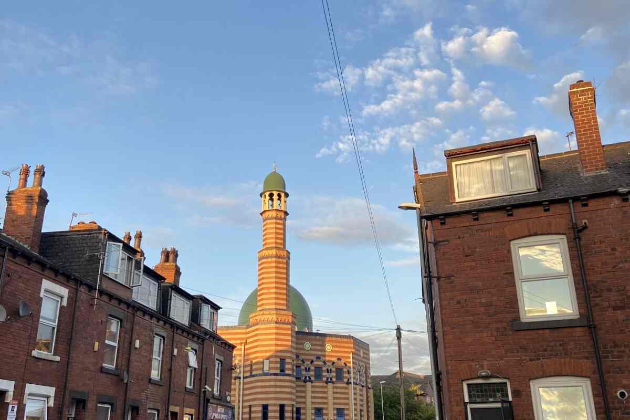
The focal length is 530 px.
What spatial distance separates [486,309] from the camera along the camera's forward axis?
14.3 meters

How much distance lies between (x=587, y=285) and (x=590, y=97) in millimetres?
6089

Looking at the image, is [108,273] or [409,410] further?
[409,410]

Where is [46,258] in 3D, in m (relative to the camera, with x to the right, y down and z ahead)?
(-10.54, 1.91, 20.97)

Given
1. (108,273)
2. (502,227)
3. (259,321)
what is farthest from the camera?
(259,321)

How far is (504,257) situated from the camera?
14.6 m

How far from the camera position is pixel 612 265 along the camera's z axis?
1353 cm

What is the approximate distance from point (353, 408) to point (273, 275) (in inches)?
795

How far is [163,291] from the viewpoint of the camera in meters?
26.7

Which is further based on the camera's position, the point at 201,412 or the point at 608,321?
the point at 201,412

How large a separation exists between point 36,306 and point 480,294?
43.9 feet

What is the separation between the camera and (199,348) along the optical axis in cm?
2850

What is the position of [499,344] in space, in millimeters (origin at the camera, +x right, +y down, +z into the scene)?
(4751, 3477, 13797)

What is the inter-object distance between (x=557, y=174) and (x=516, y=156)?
4.39 feet

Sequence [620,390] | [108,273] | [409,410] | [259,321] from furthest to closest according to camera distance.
[409,410]
[259,321]
[108,273]
[620,390]

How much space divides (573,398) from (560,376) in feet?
1.84

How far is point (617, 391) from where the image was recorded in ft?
40.7

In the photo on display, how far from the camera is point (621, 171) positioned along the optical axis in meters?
15.2

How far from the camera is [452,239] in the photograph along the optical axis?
15312 millimetres

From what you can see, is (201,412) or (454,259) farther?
(201,412)

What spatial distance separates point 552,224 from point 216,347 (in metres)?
21.9

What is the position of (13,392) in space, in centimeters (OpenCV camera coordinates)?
(-866, 525, 1538)

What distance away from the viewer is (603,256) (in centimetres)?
1366
